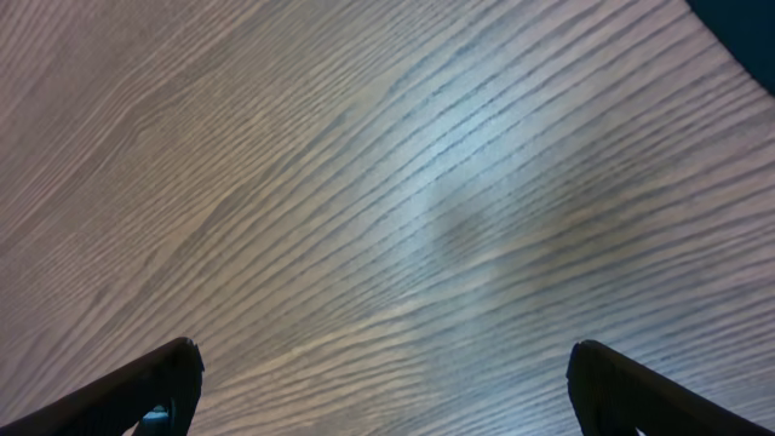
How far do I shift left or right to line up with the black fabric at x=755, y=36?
Should be 0.169 metres to the right.
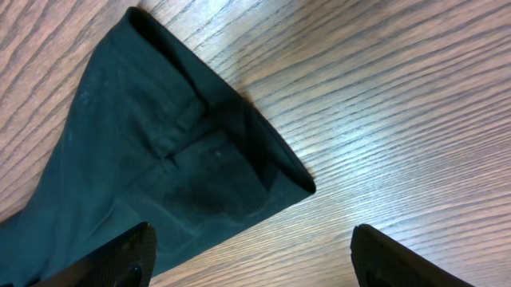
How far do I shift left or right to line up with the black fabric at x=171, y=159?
Should be 0.053 metres to the left.
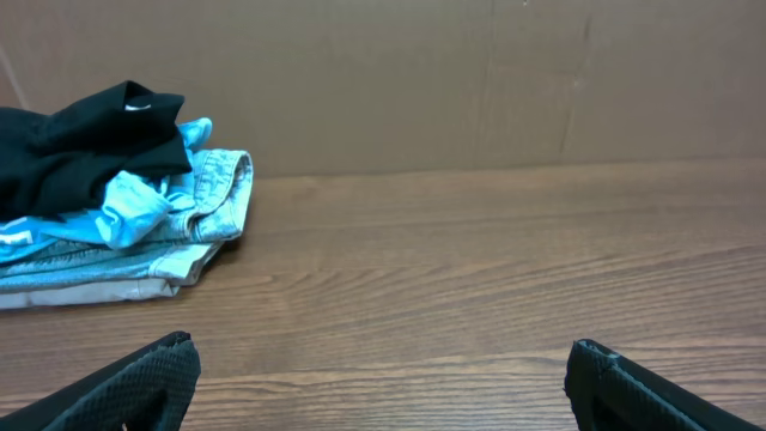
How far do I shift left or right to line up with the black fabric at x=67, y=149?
Should be 0.291 metres to the left.
